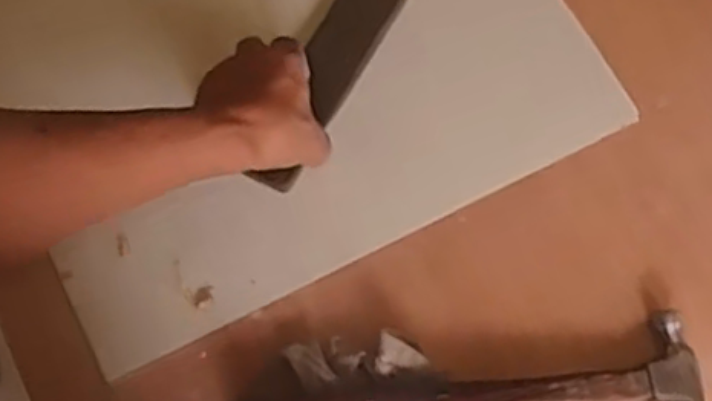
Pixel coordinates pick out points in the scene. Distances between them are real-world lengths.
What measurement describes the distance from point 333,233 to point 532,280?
0.15 m

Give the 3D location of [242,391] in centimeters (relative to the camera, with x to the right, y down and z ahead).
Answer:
(-7.9, 13.2, 62.5)

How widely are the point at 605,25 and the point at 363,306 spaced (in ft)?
1.03

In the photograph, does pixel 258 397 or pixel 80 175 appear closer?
pixel 80 175

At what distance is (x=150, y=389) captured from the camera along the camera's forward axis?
0.64 meters

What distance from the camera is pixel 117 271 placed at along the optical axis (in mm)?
662

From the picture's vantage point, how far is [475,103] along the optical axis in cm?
73.3

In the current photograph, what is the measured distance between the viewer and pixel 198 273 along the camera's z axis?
0.67 m

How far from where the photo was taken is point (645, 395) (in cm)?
63.9

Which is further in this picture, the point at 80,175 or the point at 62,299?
the point at 62,299

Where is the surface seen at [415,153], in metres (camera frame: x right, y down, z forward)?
(0.047, -0.037, 0.724)

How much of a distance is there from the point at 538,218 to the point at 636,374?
137mm

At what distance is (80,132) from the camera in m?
0.50

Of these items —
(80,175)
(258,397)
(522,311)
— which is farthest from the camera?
(522,311)

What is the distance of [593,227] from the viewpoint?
708mm

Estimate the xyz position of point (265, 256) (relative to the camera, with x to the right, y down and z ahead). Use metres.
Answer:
(-0.068, 0.042, 0.678)

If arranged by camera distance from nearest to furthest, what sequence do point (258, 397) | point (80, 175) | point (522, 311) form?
point (80, 175) → point (258, 397) → point (522, 311)

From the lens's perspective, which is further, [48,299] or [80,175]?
[48,299]

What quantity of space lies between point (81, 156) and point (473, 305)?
322 millimetres

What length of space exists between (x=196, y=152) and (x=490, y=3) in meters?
0.32

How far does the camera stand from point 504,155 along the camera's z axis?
2.350ft

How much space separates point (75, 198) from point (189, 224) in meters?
0.20

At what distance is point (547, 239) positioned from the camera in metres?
0.70
